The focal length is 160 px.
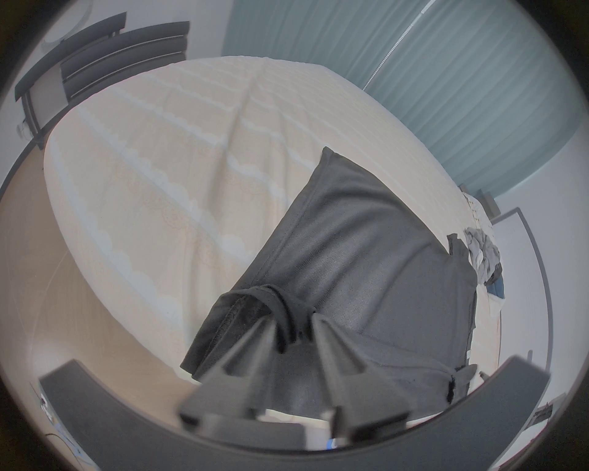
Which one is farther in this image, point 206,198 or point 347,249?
point 347,249

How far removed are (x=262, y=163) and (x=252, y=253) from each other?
4.25 inches

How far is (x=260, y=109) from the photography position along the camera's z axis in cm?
22.1

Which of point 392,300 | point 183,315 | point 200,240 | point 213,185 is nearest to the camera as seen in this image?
point 183,315

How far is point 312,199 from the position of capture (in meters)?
0.179

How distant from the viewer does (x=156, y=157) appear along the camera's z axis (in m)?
0.125

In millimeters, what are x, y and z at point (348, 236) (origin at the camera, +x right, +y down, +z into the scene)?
(62, 1, 175)

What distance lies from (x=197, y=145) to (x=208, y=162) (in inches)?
1.29

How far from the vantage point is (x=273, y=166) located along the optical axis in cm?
17.8

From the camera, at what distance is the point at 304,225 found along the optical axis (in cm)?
16.1

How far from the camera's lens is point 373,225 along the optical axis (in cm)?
19.9

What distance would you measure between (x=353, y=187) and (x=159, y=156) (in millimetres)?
243

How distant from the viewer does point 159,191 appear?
11.7cm

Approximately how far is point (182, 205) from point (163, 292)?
2.93 inches

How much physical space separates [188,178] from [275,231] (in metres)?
0.101

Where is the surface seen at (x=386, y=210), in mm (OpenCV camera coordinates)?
(144, -39, 225)

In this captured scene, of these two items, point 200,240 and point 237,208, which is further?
point 237,208

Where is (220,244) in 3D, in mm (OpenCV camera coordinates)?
(-60, 7, 125)

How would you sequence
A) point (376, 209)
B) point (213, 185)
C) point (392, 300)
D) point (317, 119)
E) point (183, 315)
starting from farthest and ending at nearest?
1. point (317, 119)
2. point (376, 209)
3. point (392, 300)
4. point (213, 185)
5. point (183, 315)

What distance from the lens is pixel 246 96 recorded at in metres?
0.226

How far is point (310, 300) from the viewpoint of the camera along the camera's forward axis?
0.428 ft

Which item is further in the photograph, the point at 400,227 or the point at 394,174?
the point at 394,174

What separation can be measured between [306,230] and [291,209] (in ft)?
0.090
